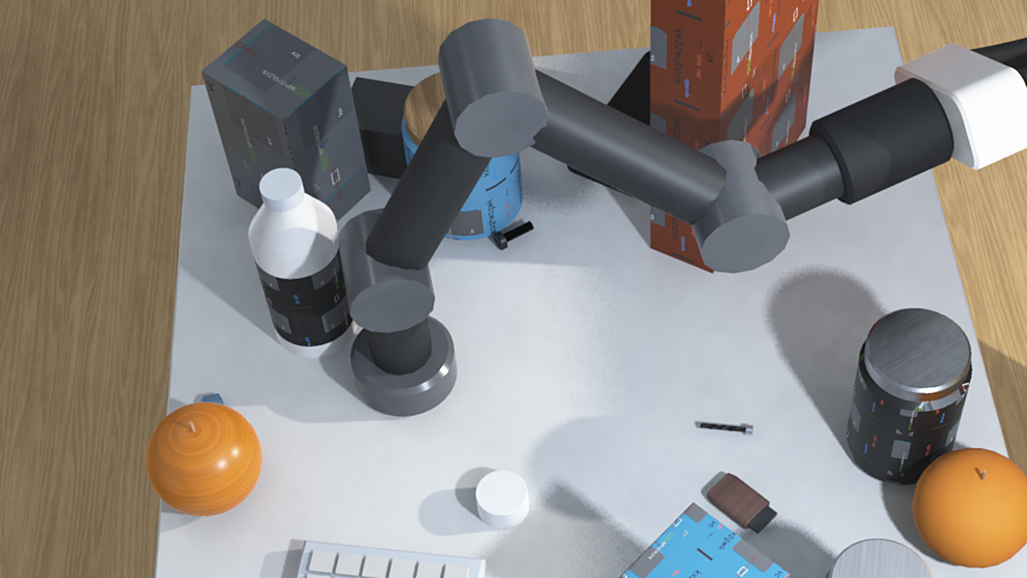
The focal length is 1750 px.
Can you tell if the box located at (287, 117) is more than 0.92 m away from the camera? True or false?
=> true
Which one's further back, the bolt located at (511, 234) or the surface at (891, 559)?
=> My answer is the bolt located at (511, 234).
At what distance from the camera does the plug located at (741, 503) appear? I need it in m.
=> The camera is 1.2 m from the plug located at (741, 503).
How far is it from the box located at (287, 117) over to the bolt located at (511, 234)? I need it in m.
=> roughly 0.2 m
